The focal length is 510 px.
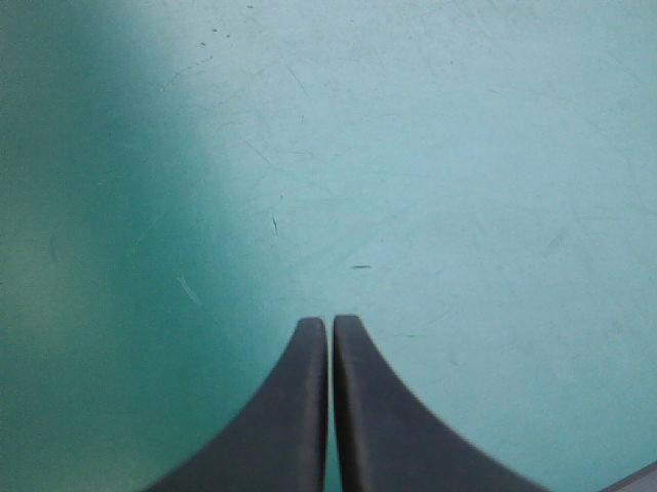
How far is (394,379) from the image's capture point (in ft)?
0.287

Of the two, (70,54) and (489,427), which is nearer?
(489,427)

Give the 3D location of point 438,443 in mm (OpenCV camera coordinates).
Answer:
(15, 30, 68)

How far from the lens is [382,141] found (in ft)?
0.969

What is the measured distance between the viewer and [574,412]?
0.748ft

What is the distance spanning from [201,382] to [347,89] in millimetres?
188

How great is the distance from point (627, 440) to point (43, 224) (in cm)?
30.4

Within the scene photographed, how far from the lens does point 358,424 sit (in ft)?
0.242

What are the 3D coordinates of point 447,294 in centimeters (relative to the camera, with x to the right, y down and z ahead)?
(6.1, 3.7, 25.4)

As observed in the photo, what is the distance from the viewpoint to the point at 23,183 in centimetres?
29.1

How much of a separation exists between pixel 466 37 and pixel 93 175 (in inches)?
9.61

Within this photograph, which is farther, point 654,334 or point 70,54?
point 70,54

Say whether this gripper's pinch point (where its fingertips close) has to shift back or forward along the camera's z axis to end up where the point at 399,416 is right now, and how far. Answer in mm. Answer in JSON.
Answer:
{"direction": "back", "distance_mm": 44}

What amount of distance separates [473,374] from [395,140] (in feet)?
0.442

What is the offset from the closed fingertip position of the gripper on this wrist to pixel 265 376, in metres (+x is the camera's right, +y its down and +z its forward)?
(-0.029, 0.042, 0.120)

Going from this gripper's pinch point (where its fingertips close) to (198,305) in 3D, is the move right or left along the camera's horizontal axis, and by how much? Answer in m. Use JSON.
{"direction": "left", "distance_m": 0.065}

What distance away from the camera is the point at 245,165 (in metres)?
0.292

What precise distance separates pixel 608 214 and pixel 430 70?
132 mm

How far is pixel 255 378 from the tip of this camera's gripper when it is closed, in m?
0.131

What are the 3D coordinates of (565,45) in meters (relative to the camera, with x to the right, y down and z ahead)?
(0.151, -0.111, 0.323)

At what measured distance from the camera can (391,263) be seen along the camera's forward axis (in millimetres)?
262

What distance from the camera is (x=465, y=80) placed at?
313 millimetres

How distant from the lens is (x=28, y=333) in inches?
9.92

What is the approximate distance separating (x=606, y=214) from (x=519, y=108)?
7.9cm
